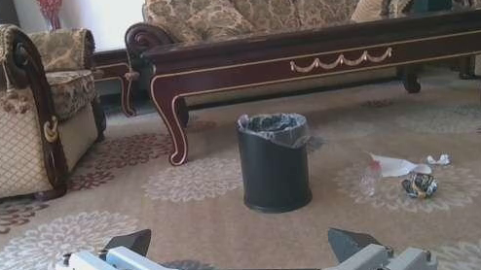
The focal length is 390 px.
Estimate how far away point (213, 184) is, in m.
1.482
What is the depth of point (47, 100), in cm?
150.9
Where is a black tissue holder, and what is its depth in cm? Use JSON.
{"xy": [427, 2], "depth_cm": 181.1}
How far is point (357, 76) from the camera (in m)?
2.818
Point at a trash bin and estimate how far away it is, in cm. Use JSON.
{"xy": [272, 139], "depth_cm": 113.2}
